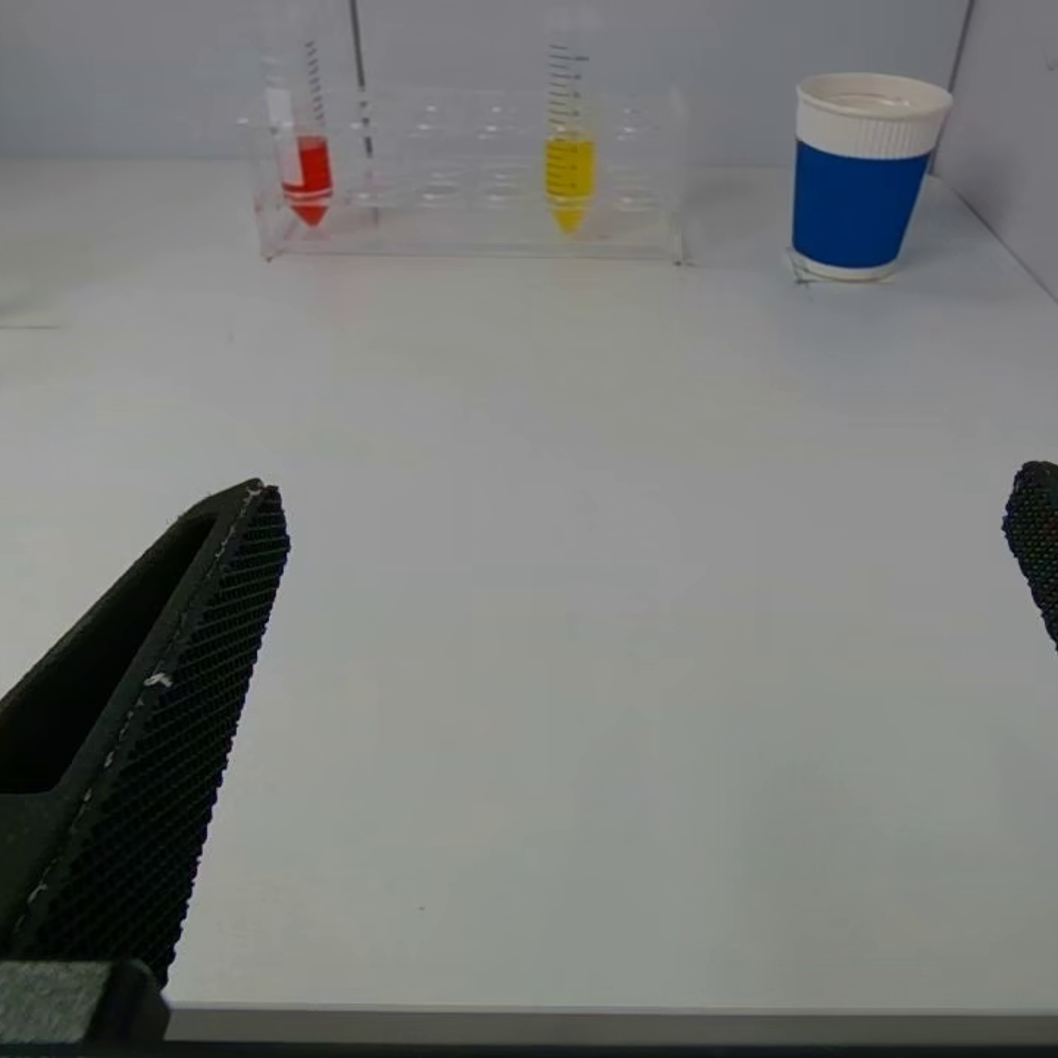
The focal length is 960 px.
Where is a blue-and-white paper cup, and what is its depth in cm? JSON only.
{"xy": [869, 119], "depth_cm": 46.0}
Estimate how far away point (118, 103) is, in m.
0.65
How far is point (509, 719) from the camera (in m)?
0.28
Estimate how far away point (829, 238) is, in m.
0.51
